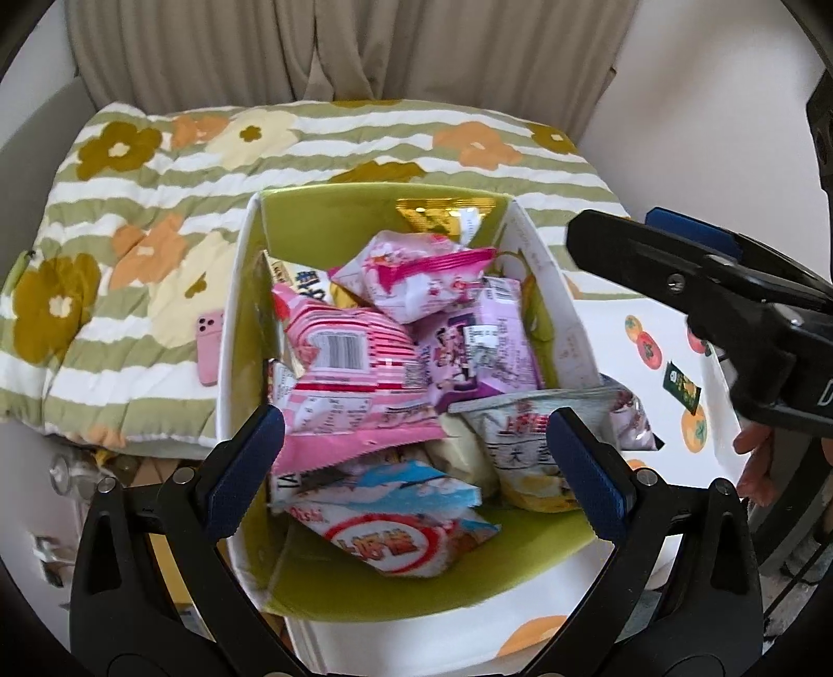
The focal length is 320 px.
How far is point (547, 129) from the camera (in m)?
1.10
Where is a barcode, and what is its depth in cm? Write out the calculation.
Location: (342, 351)
Endpoints: (320, 351), (366, 351)
Apparent size = 366 - 320 = 46 px
Physical size ≈ 2.6 cm
Distance = focal length * physical size / apparent size = 320 * 2.6 / 46 = 18.1 cm
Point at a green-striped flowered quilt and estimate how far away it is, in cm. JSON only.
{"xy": [151, 217], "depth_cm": 57.3}
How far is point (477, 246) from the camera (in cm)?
34.4
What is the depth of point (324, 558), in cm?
18.5
